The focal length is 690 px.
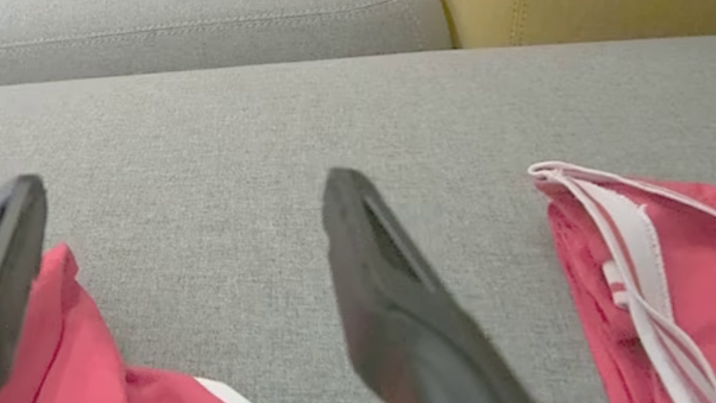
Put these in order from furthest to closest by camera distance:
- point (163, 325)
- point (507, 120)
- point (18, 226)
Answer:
point (507, 120)
point (163, 325)
point (18, 226)

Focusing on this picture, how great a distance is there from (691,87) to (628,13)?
18.7 centimetres

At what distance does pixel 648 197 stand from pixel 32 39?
54.5cm

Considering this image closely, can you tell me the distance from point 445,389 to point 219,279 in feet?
0.750

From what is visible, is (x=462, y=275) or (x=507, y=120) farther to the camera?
(x=507, y=120)

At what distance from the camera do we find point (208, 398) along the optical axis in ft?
0.799

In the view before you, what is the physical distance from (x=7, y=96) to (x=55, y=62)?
0.167 metres

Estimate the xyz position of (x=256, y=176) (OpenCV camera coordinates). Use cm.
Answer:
(-5.1, -1.3, 35.2)

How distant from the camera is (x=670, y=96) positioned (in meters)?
0.417

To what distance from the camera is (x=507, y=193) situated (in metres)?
0.342

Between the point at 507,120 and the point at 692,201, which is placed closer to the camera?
the point at 692,201

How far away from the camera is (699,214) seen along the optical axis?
294 millimetres

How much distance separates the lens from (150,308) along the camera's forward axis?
0.283 m

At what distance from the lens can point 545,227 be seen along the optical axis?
0.325 m

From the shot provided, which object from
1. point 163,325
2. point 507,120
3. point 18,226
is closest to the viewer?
point 18,226

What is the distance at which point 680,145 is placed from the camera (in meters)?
0.376

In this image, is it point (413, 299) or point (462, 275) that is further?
point (462, 275)

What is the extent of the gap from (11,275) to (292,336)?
0.656 feet

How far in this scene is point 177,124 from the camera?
398mm

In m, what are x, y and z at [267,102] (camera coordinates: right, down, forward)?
(-0.054, -0.061, 0.420)

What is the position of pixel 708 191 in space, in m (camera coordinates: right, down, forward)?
(0.131, -0.005, 0.304)

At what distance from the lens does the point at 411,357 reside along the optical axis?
0.269ft
